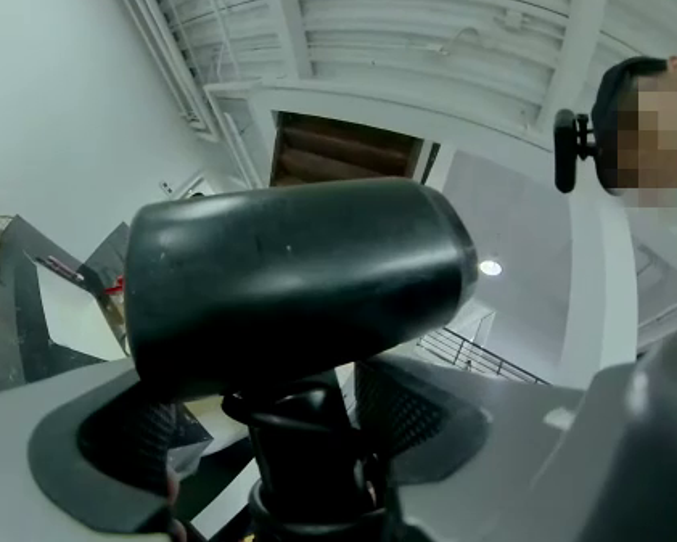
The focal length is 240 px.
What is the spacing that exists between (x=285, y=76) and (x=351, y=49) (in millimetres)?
705

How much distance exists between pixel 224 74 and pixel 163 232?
9.562ft

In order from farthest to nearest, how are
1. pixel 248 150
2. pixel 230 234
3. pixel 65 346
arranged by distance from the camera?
1. pixel 248 150
2. pixel 65 346
3. pixel 230 234

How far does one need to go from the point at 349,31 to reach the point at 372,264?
195.3 centimetres

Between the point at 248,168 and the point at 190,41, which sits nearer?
the point at 190,41

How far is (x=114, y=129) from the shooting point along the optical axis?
1.502 m

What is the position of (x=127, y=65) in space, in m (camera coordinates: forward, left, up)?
(1.262, 1.933, 2.021)

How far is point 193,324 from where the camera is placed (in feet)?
0.192

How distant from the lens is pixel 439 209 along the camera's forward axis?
98 mm

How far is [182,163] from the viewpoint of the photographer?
247.7 cm

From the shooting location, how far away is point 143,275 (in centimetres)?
5.5

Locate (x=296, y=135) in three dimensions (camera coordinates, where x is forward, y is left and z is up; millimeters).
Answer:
(1983, 335, 1228)

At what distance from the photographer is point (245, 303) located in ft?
0.209

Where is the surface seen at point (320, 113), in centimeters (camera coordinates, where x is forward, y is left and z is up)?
(164.4, 8.4, 120.2)

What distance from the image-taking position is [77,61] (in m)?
0.832

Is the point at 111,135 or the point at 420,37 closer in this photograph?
the point at 420,37

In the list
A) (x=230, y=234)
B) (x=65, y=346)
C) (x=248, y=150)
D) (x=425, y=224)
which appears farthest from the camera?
(x=248, y=150)

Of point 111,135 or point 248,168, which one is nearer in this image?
point 111,135

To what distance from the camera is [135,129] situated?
170.8 cm

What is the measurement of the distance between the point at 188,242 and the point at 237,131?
9.264 feet

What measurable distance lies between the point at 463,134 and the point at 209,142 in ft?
9.876

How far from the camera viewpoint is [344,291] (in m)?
0.075

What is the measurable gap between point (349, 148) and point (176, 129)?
2142mm
